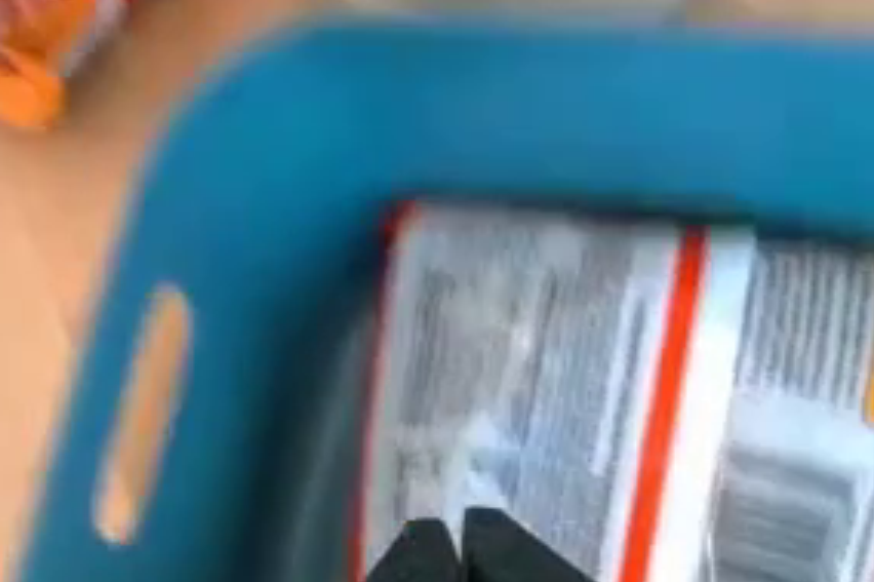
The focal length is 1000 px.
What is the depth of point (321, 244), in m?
0.208
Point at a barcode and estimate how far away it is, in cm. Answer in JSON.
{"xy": [789, 500], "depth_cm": 16.9}
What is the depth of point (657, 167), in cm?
17.9
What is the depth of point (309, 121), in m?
0.183
